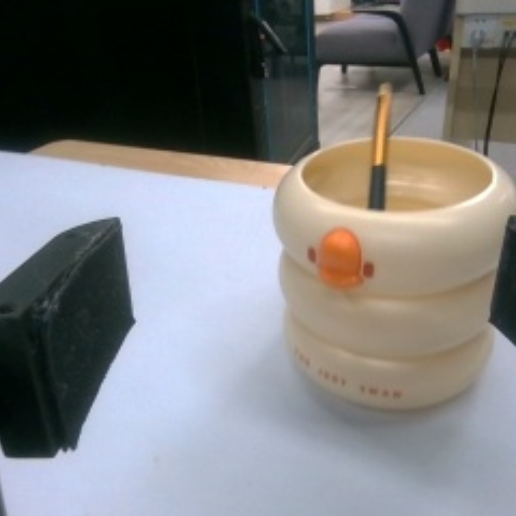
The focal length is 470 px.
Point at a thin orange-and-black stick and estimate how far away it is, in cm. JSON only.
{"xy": [379, 149], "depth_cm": 21.4}
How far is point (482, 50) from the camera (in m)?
1.305
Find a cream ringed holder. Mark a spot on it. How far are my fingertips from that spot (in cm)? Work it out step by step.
Where the fingertips would meet: at (315, 285), depth ≈ 11.2 cm
Cream ringed holder: at (394, 278), depth ≈ 16.5 cm
Ahead = object depth - fingertip depth = 16.5 - 11.2 = 5.3 cm
Right of the fingertips ≈ 3.2 cm
Down from the fingertips ≈ 0.1 cm
Total distance = √(ahead² + right² + down²) = √(5.3² + 3.2² + 0.1²) = 6.2 cm
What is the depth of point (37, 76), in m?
1.359
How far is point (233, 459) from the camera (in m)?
0.199
